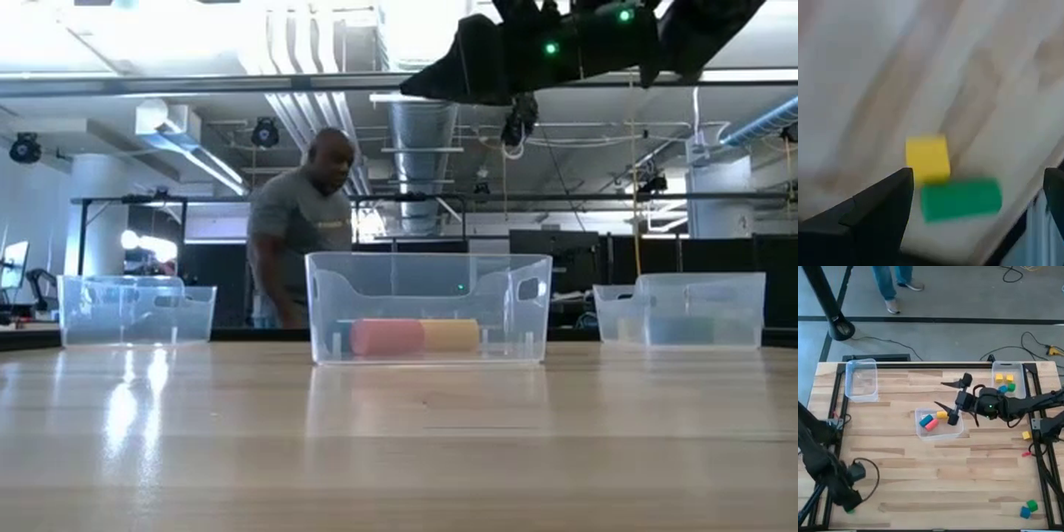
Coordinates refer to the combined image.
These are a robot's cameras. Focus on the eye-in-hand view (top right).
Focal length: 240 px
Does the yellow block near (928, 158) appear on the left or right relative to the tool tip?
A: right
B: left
B: left
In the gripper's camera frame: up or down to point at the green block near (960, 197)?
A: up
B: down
B: down
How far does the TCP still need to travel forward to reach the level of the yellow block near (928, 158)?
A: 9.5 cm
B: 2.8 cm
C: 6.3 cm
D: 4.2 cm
C: 6.3 cm
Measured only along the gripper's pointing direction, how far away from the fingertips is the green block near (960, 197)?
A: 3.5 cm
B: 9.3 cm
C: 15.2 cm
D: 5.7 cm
D: 5.7 cm
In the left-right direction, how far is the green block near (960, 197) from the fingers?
Left 0.8 cm.
